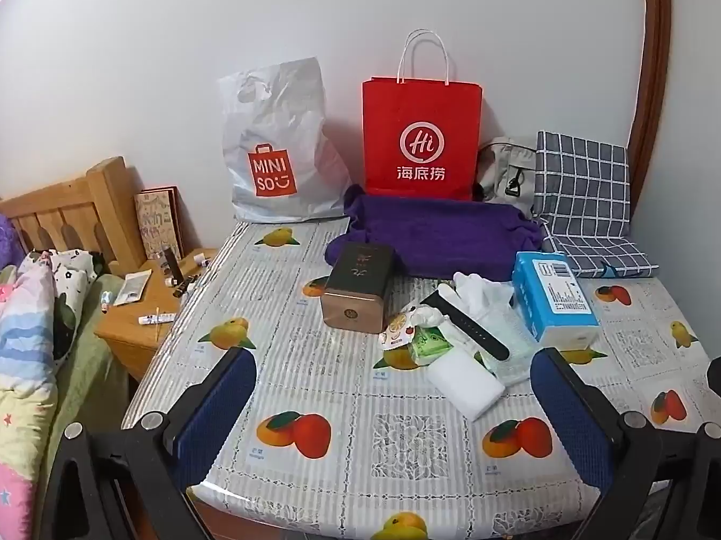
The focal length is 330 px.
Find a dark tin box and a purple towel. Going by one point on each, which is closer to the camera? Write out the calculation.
Dark tin box: pixel (357, 286), depth ≈ 41.7 cm
Purple towel: pixel (437, 233), depth ≈ 63.3 cm
Depths: 41.7 < 63.3
Closer: dark tin box
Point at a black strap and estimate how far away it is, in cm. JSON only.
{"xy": [467, 323], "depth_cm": 39.6}
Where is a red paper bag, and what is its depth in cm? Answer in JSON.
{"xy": [421, 137], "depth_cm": 60.8}
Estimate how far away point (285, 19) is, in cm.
55.6
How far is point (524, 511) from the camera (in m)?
0.238
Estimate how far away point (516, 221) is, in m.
0.616
